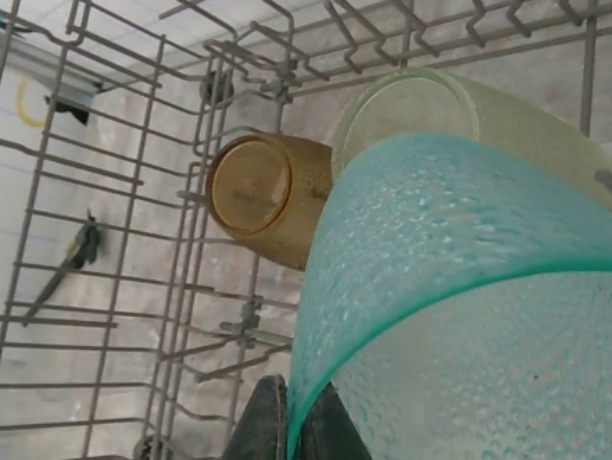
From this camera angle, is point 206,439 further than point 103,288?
No

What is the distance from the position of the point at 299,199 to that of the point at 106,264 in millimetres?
449

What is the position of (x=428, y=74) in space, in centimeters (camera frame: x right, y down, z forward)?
(4.0, -5.2, 18.0)

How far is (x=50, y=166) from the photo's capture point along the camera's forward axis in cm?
76.8

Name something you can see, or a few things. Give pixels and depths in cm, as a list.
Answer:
- blue cup (500,359): 13.0 cm

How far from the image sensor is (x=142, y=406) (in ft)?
1.713

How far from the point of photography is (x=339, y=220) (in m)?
0.107

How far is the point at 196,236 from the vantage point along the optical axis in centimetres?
51.3

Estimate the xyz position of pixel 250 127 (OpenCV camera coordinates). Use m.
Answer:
(-0.050, -0.093, 0.485)

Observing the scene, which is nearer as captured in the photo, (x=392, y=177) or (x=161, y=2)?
(x=392, y=177)

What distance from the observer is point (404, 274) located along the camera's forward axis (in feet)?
0.257

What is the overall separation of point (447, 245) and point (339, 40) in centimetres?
38.7

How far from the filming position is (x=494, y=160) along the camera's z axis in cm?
10.0

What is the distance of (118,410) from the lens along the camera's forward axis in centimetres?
54.6

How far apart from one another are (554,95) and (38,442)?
26.36 inches

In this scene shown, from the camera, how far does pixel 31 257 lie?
75.7 cm

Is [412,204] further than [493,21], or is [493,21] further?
[493,21]
